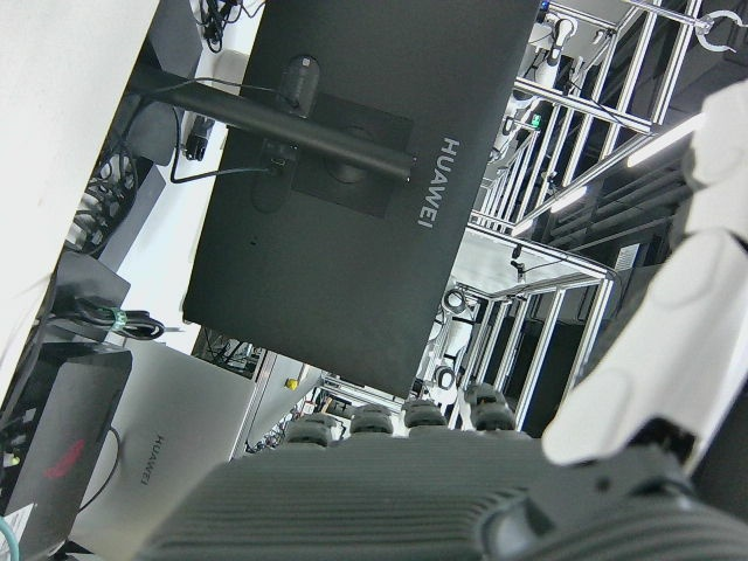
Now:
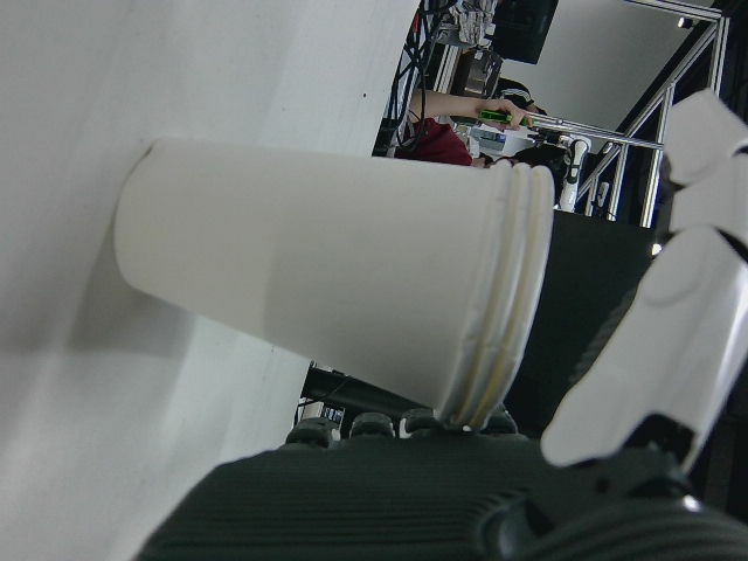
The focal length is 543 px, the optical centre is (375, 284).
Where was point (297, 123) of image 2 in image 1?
out of view
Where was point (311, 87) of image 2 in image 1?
out of view
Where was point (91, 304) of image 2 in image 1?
out of view
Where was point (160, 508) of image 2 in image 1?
out of view
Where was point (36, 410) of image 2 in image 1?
out of view
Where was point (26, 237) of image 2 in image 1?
out of view
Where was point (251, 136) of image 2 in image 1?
out of view
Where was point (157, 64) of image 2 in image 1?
out of view
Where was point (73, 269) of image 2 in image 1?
out of view
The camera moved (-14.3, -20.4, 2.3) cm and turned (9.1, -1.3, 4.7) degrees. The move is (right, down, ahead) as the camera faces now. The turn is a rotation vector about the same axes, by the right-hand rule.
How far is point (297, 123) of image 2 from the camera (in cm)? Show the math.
In image 1: out of view, so can't triangulate
Depth by eye ≈ 29.3 cm
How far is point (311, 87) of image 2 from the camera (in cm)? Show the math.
In image 1: out of view, so can't triangulate
Depth by eye ≈ 30.3 cm
